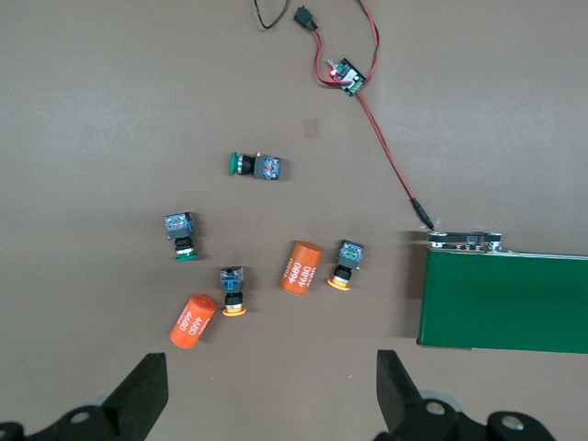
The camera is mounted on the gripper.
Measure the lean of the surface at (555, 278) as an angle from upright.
89°.
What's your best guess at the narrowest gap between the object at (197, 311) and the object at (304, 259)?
122 mm.
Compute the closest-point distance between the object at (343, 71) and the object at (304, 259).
237 mm.
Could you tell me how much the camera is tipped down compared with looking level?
81°.
